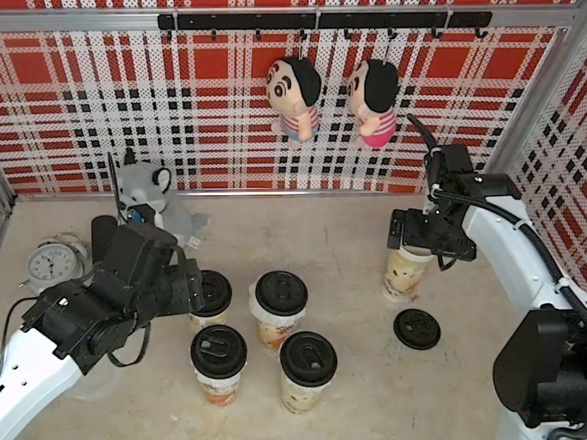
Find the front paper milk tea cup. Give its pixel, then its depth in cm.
(199, 322), 85.0 cm
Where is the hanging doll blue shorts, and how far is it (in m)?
(294, 84), 0.929 m
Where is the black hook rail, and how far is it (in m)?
(437, 22), 0.908 m
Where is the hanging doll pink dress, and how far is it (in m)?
(374, 87), 0.935 m
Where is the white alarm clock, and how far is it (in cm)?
(60, 259), 106.4 cm
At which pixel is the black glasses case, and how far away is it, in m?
(104, 230), 1.156 m
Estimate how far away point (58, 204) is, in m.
1.25
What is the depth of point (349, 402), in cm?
92.6
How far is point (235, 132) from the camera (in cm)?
116.2
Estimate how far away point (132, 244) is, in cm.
51.8
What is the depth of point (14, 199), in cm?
126.9
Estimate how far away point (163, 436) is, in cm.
87.5
